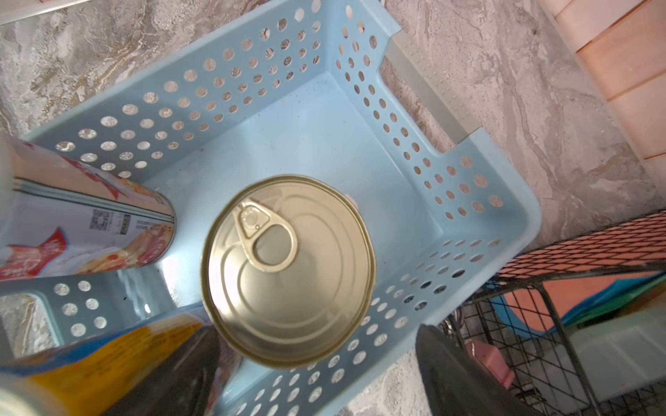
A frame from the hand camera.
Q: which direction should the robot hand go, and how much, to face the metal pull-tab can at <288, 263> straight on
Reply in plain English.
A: Approximately 14 millimetres to the left and 23 millimetres up.
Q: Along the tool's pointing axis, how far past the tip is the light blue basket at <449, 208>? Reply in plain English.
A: Around 112 millimetres forward.
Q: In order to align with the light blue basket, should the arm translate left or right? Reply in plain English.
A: Pretty sure it's right.
